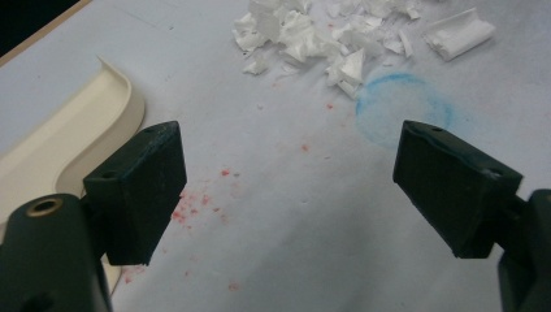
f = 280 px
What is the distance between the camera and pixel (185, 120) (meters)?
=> Estimated at 0.187 metres.
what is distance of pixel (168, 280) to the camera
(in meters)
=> I'd estimate 0.133 metres.
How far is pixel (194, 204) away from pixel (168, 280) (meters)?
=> Best guess: 0.038 metres.
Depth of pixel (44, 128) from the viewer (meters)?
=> Maybe 0.225 metres.
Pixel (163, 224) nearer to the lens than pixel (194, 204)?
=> Yes.
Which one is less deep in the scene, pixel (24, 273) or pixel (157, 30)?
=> Should be pixel (24, 273).
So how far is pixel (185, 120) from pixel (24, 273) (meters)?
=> Straight line: 0.145 metres.
